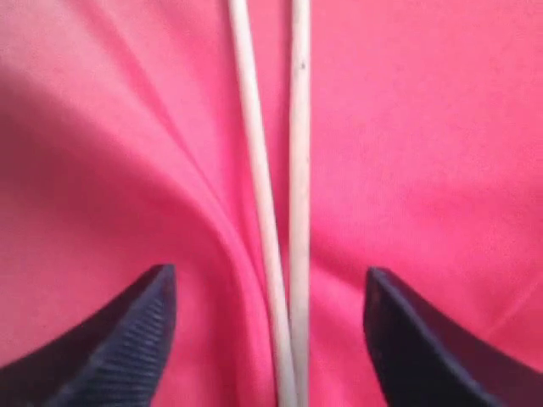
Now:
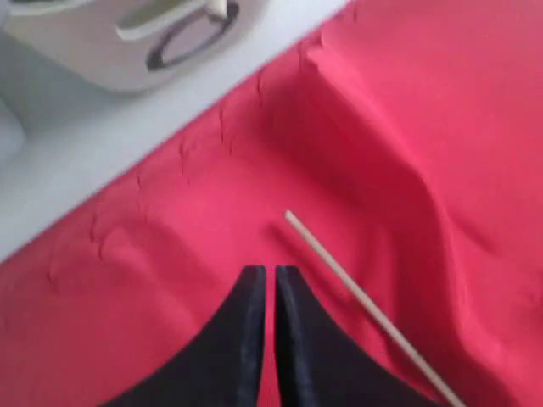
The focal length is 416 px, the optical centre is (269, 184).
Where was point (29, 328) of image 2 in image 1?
out of view
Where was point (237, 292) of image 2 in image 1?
on the gripper
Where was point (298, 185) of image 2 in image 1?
out of view
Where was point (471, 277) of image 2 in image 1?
[325, 335]
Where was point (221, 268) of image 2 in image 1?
out of view
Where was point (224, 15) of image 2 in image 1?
out of view
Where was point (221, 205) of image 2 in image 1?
out of view
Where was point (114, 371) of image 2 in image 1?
out of view
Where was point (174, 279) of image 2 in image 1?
out of view
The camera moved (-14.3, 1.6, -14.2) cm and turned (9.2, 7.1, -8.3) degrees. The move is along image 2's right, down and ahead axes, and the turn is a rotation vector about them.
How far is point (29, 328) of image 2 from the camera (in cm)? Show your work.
Same point in image 1: out of view, so can't triangulate
Estimated depth ≈ 26.6 cm
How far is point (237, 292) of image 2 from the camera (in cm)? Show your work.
Same point in image 1: it moves with the camera, so can't triangulate
Estimated depth ≈ 9.8 cm
